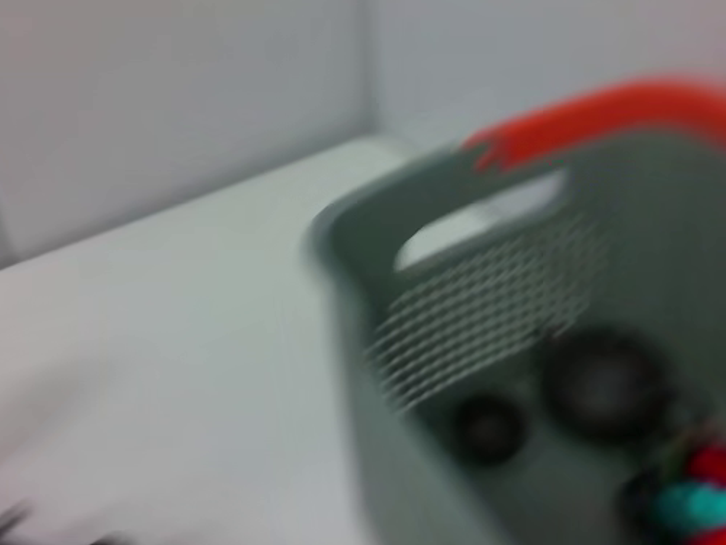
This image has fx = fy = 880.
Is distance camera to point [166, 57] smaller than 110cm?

yes

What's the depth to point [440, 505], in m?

Looks like 0.339m.

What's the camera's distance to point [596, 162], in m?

Its depth is about 0.531m.

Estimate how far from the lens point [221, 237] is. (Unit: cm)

It's about 75.8cm away.

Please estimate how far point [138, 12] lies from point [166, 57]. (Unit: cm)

I get 4.5cm.

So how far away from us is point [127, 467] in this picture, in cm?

57.1cm from the camera.

